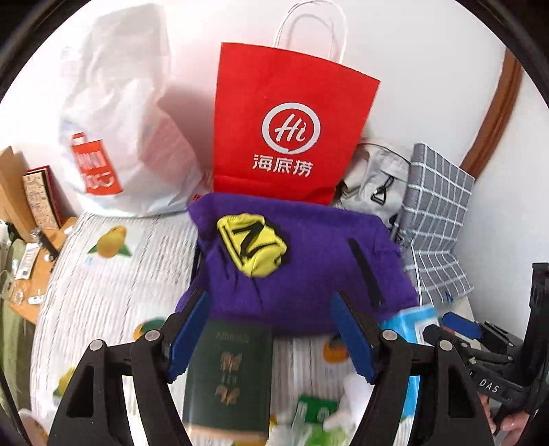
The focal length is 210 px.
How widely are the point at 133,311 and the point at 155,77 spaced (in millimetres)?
287

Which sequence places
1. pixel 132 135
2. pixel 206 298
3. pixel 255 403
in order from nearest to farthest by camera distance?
pixel 206 298
pixel 255 403
pixel 132 135

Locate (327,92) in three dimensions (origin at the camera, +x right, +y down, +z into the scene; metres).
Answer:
(0.077, -0.198, 0.230)

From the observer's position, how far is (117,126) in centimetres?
16.4

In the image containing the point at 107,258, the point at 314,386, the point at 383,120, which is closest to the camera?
the point at 314,386

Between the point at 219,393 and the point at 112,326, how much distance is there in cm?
17.3

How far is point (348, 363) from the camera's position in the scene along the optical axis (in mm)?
237

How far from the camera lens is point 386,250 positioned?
34.0 centimetres

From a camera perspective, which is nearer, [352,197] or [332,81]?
[332,81]

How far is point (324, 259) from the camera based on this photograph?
0.333m

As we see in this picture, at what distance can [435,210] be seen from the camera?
12.94 inches

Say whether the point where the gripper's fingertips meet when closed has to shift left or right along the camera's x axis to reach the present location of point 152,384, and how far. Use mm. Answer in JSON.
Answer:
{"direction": "left", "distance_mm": 37}

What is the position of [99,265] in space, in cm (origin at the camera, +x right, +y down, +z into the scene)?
(-26.3, 4.1, 24.3)

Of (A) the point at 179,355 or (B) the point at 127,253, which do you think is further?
(B) the point at 127,253

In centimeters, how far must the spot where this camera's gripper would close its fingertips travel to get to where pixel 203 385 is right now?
11.2

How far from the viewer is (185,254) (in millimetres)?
294

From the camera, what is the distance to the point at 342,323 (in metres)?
0.095

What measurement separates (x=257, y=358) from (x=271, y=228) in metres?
0.206

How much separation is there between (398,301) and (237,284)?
0.250 metres

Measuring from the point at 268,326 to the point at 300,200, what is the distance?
24.9 cm

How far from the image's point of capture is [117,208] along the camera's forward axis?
0.887 feet

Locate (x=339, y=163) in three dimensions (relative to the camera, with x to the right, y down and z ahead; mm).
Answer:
(114, -126, 323)

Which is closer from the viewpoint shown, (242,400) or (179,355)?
(179,355)

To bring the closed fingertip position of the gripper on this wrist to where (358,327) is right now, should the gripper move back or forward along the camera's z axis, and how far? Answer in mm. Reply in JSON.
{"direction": "back", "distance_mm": 52}

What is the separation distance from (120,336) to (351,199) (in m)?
0.469

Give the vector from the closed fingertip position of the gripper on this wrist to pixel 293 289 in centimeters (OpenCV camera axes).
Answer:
(3.2, 3.6, 15.9)

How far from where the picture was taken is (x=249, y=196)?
0.341 meters
